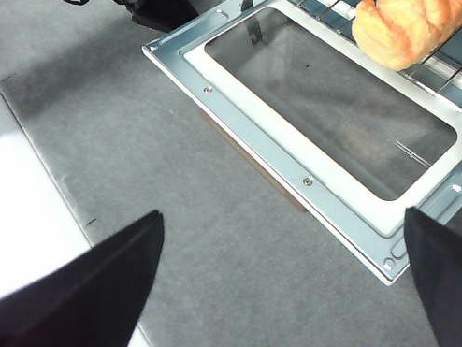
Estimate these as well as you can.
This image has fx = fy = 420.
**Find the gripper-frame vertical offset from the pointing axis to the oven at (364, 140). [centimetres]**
7.9 cm down

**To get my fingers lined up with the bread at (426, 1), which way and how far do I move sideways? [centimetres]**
9.8 cm to the right

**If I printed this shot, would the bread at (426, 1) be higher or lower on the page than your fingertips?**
higher

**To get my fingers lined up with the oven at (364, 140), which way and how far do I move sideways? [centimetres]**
7.1 cm to the right

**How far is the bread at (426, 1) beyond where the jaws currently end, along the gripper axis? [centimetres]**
19.7 cm

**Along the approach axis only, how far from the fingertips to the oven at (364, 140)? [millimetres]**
238 mm

